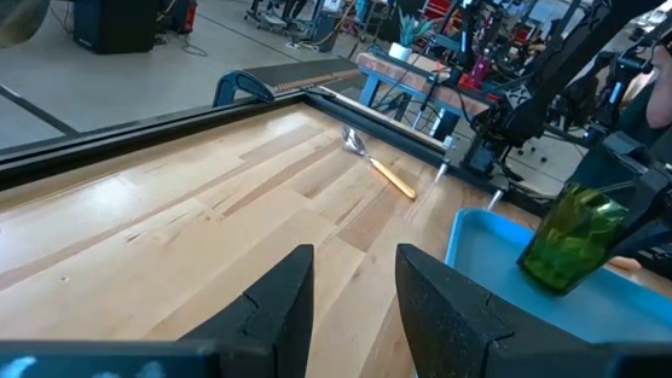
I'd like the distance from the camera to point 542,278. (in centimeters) 47.3 cm.
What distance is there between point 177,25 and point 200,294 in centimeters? 464.5 cm.
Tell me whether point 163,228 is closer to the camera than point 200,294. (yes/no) No.
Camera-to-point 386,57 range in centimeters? 187.1 cm.
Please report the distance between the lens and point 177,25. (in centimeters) 422.4 cm.
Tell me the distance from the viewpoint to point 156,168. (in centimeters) 41.8 cm.
